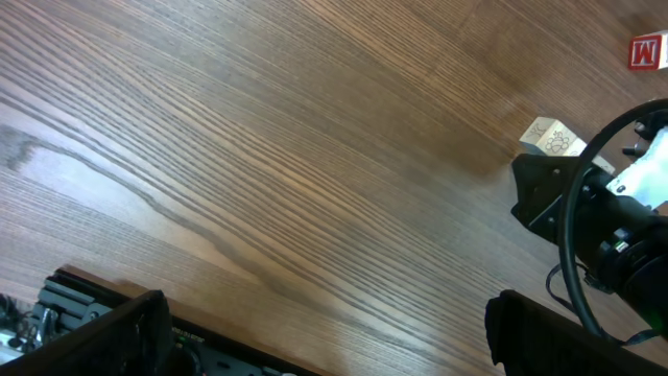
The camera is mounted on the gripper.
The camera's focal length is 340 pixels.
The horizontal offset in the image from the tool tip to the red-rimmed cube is 29 cm right.
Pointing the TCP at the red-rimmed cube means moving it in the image up.
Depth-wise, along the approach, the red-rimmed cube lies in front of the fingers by 27 cm.
